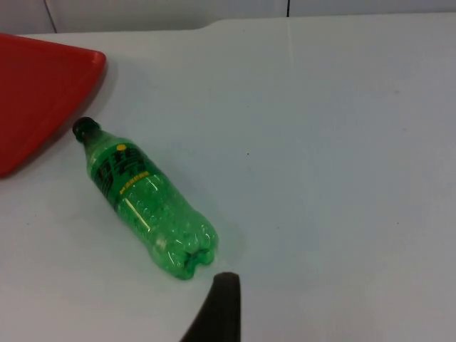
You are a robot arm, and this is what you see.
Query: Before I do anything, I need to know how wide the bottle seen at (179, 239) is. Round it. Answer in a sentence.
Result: The width across the bottle seen at (179, 239) works out to 6cm.
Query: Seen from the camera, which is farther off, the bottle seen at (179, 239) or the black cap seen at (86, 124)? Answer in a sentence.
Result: Of the bottle seen at (179, 239) and the black cap seen at (86, 124), the one with the larger depth is the black cap.
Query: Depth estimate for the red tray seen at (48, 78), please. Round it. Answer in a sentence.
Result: The distance from the camera to the red tray seen at (48, 78) is 63cm.
